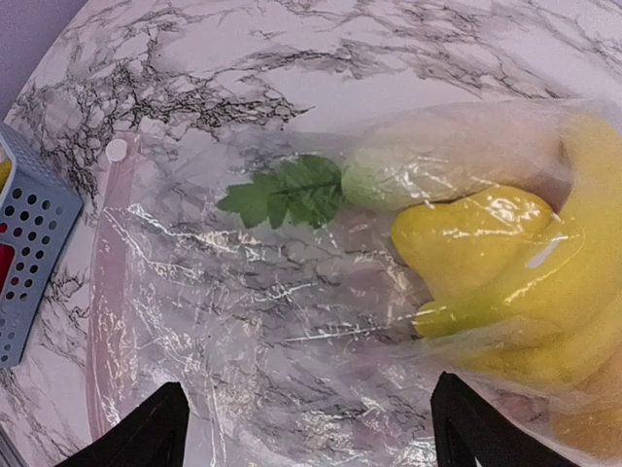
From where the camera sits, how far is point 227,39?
0.871 feet

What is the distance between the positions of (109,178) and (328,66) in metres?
0.20

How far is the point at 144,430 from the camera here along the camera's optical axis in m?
0.07

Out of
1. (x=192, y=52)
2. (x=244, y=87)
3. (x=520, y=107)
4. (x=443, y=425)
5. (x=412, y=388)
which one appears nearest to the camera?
(x=443, y=425)

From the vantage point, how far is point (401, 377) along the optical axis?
0.546 ft

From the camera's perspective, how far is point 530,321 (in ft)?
0.32

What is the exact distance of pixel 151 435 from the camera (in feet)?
0.22

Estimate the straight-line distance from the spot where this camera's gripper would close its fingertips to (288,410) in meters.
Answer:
0.10

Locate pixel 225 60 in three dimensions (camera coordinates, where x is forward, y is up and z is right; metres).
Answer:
(0.258, 0.146, -0.067)

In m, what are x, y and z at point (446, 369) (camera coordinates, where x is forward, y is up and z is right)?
(0.161, -0.075, 0.078)

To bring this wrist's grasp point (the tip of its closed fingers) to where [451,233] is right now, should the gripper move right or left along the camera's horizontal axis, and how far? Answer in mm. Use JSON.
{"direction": "right", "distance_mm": 61}

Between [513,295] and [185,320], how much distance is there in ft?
0.61

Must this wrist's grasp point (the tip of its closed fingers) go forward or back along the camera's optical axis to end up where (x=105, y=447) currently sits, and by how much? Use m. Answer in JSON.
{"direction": "back", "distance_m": 0.039}

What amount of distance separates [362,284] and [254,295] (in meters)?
0.07

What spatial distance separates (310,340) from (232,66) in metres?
0.22

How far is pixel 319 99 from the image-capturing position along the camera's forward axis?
8.81 inches

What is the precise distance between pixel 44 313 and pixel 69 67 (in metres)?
0.32

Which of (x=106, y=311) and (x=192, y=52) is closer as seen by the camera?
(x=106, y=311)

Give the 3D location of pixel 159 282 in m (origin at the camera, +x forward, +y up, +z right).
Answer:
(0.216, -0.036, -0.100)

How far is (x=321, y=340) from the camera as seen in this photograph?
18.2 cm

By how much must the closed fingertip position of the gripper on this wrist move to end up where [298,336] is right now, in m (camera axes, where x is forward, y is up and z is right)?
(0.092, -0.009, -0.005)

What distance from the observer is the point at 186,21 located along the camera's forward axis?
0.29 m

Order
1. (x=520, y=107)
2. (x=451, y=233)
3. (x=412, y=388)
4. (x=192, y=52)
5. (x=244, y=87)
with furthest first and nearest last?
1. (x=192, y=52)
2. (x=244, y=87)
3. (x=520, y=107)
4. (x=412, y=388)
5. (x=451, y=233)

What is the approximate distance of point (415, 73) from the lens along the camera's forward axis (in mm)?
212

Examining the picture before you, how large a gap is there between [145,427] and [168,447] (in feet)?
0.07

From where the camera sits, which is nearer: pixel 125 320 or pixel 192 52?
pixel 125 320

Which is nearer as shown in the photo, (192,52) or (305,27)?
(305,27)
